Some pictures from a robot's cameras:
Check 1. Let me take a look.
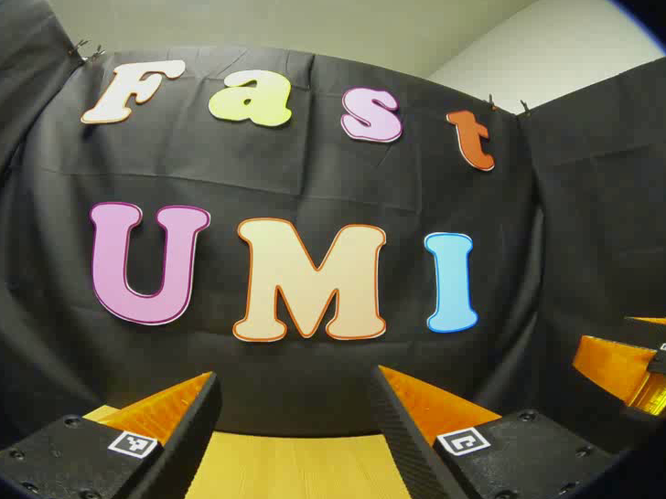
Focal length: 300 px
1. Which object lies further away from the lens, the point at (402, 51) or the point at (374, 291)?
the point at (402, 51)
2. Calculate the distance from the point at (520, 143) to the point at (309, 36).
~196.4 cm
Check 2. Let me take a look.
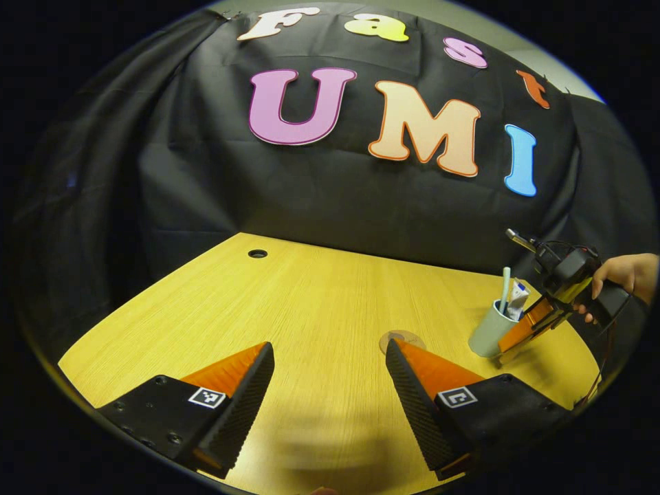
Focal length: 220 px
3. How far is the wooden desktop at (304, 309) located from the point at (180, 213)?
~54.3 cm
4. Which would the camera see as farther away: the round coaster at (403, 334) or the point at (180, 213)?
the point at (180, 213)
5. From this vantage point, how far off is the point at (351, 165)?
~55.1 cm
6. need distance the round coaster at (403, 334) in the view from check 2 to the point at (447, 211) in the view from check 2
~44.5 cm
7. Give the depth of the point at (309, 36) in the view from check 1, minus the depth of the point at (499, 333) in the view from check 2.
151.1 cm
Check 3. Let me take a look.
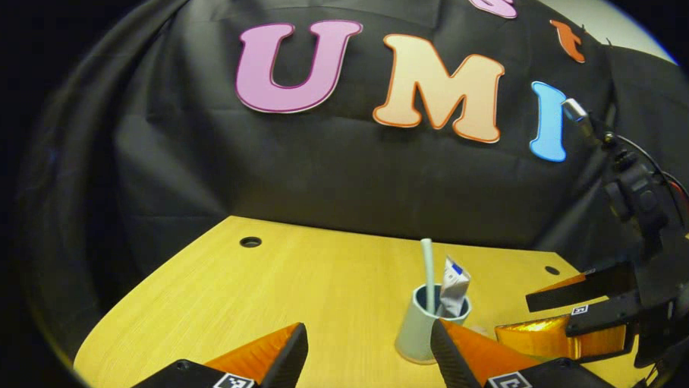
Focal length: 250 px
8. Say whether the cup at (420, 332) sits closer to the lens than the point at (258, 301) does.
yes
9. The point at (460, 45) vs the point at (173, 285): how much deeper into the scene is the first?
~16.3 cm
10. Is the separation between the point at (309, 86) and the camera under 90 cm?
yes
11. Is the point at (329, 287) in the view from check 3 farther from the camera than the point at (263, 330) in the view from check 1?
no
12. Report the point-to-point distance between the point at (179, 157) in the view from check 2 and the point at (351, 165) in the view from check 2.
~53.4 cm
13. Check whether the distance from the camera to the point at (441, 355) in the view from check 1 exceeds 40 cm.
yes
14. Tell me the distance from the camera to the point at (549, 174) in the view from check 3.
~53.2 cm
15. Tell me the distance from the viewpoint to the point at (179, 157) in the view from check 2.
~51.5 cm
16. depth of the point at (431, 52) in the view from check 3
~48.0 cm
